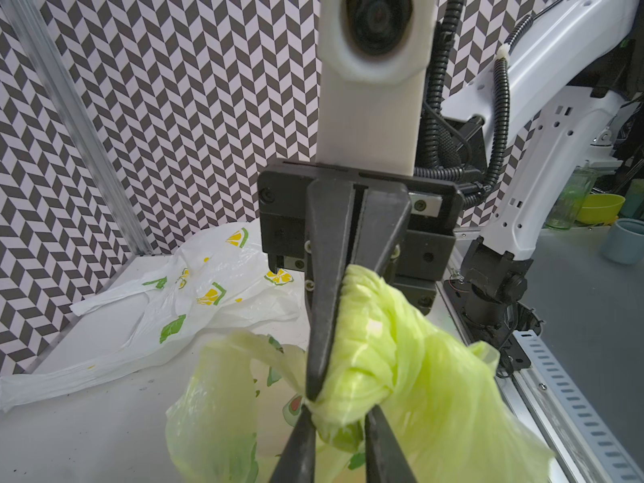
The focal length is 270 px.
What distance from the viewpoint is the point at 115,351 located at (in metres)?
0.433

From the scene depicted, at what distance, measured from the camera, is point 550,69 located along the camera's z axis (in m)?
0.245

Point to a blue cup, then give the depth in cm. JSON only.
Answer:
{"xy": [631, 240], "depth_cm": 53.7}

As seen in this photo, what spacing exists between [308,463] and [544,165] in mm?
397

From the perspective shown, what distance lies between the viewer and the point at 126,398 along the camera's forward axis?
0.380 meters

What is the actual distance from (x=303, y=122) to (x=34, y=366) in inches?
24.40

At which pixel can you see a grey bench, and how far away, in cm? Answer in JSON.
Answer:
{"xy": [607, 334], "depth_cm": 42.5}

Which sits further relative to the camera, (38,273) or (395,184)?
(38,273)

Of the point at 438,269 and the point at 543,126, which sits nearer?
the point at 438,269

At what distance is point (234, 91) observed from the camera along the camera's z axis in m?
0.548

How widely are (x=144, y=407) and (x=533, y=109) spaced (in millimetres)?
566

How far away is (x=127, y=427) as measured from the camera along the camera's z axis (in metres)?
0.349

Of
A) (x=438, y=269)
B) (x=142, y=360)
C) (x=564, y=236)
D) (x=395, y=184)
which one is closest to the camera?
(x=395, y=184)

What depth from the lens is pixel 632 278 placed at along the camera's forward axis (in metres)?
0.526

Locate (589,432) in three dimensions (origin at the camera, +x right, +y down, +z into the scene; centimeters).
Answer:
(32.6, 21.9, 31.4)

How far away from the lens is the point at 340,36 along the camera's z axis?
0.338 feet

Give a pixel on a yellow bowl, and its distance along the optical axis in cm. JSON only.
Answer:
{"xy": [599, 206], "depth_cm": 66.4}

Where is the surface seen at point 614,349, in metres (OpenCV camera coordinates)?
(0.452, 0.156, 0.404)

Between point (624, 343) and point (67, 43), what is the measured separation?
1053mm

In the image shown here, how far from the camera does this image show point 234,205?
2.202ft
